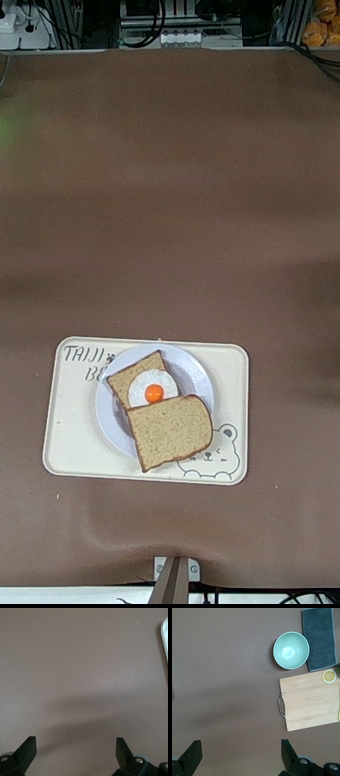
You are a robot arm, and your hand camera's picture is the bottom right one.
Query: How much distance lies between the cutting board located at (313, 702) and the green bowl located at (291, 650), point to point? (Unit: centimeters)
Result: 24.0 centimeters
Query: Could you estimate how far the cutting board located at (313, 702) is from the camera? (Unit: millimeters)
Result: 584 millimeters
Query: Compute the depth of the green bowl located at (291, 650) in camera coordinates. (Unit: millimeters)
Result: 542 millimeters
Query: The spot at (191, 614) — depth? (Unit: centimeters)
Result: 51.0 centimeters
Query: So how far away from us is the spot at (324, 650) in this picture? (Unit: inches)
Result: 21.9 inches
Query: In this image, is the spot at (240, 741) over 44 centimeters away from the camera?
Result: Yes
